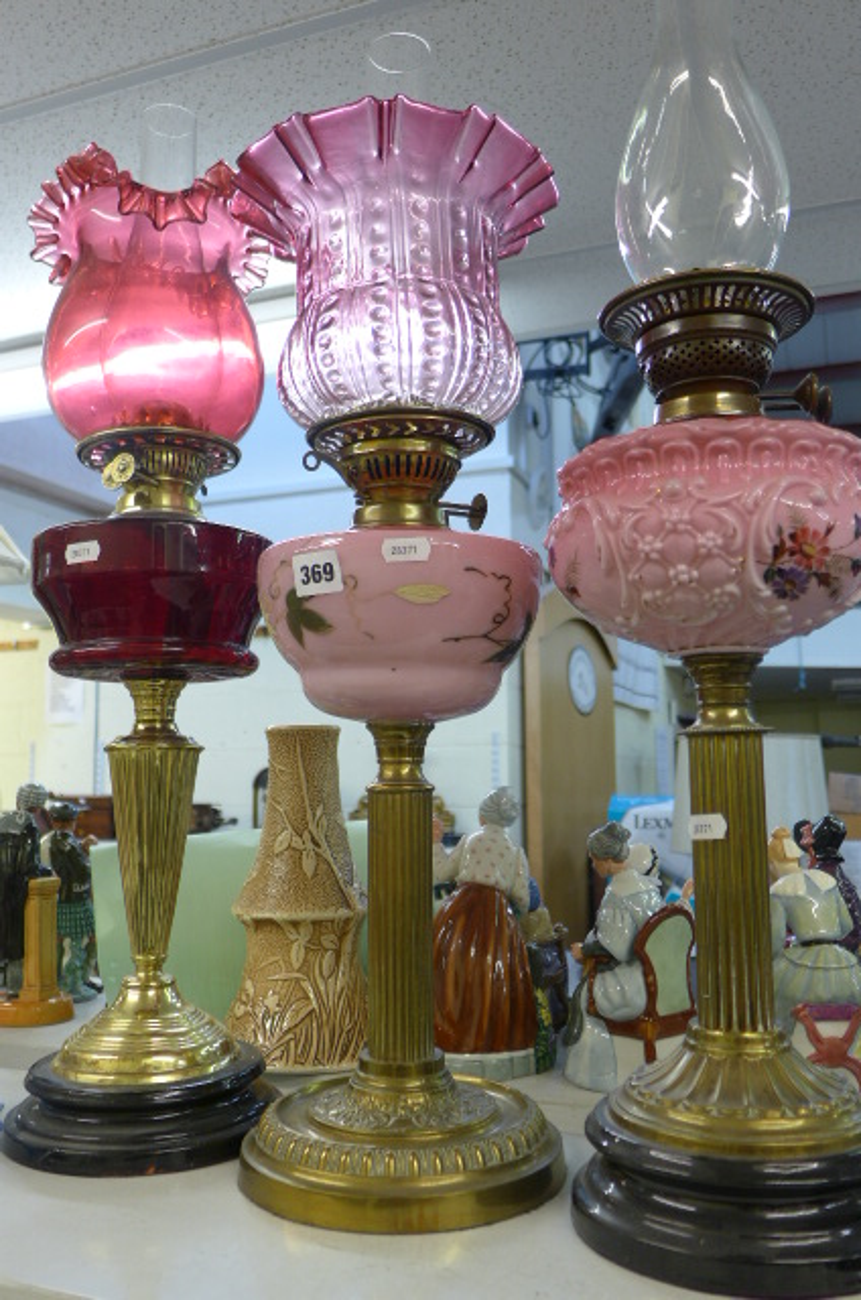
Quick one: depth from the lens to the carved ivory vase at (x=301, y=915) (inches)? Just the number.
41.7
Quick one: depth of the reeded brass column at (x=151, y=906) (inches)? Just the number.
38.6
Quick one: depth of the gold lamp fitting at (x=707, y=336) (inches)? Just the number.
31.5
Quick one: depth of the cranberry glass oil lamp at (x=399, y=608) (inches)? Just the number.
32.6
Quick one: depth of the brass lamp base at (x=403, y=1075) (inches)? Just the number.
33.7
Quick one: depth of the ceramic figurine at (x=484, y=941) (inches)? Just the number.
41.6
